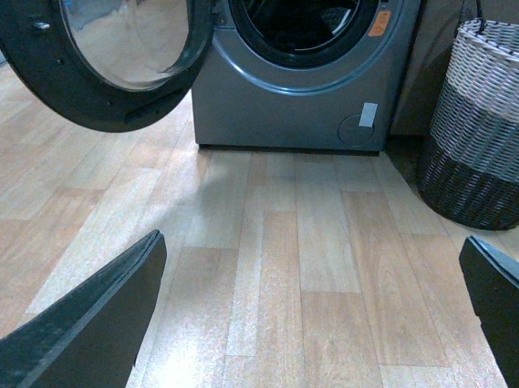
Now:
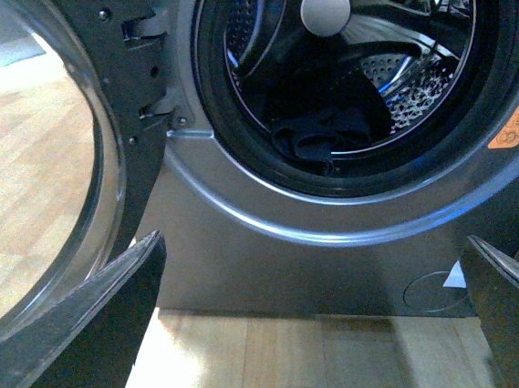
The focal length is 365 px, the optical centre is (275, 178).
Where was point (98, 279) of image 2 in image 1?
on the gripper
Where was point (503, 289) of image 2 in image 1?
on the gripper
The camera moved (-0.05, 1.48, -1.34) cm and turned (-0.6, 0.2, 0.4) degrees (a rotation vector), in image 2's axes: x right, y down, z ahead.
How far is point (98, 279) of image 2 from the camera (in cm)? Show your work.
Match in image 1: it moves with the camera, so can't triangulate
Depth by eye ≈ 7.8 cm
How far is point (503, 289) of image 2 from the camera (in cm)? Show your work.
Match in image 1: it moves with the camera, so can't triangulate
Depth by eye ≈ 8.2 cm
